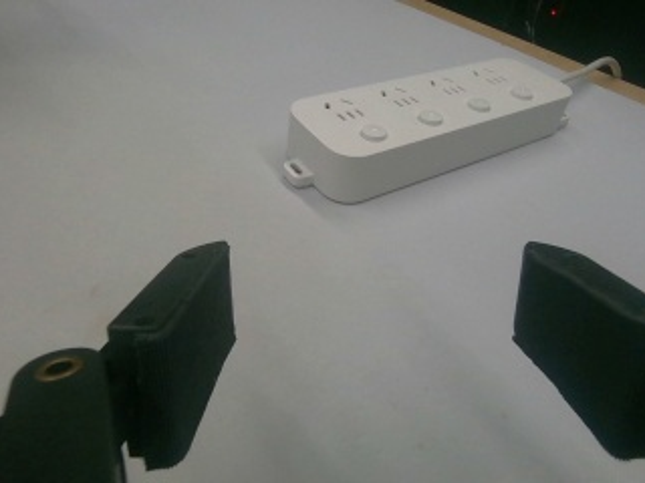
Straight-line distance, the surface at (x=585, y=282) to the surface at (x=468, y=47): 16.0 inches.
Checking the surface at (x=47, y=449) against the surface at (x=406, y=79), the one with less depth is the surface at (x=47, y=449).
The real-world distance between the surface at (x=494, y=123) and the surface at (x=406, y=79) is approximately 2.6 inches.
